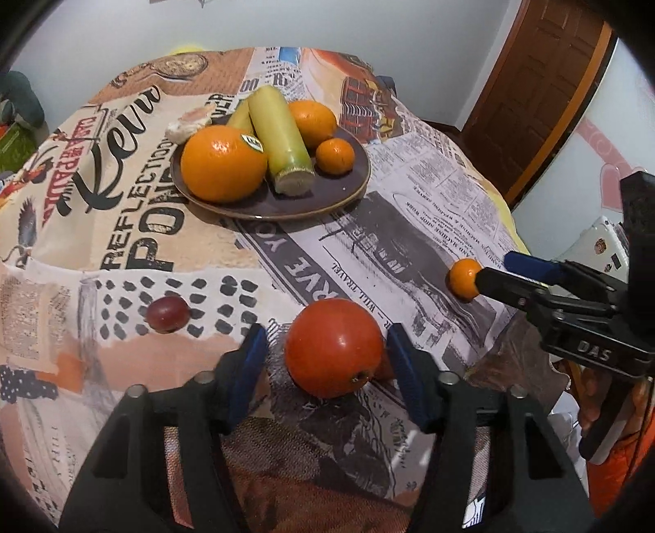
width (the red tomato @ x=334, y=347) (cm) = 4.8
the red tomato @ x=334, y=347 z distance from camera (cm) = 10.1
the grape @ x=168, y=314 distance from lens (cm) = 12.3
